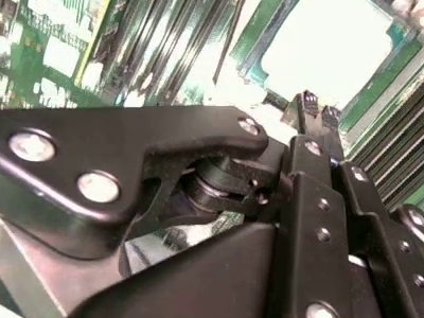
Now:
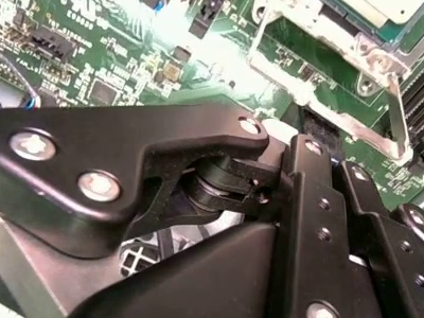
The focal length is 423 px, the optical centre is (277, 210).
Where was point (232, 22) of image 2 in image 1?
hidden
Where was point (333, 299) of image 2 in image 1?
on the gripper
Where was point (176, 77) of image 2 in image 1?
hidden
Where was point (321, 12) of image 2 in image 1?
[264, 103]
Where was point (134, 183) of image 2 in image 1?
on the gripper
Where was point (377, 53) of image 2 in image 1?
hidden
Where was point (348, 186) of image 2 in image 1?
on the gripper
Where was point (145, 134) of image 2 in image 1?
on the gripper
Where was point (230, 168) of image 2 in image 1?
moved
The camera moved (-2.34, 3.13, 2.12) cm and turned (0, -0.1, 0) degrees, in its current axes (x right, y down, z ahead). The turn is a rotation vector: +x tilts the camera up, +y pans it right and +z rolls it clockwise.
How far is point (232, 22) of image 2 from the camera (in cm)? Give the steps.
Same point in image 1: hidden, so can't triangulate
Depth ≈ 17.7 cm
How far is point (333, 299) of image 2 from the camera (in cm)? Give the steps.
Same point in image 1: it moves with the camera, so can't triangulate
Depth ≈ 7.5 cm
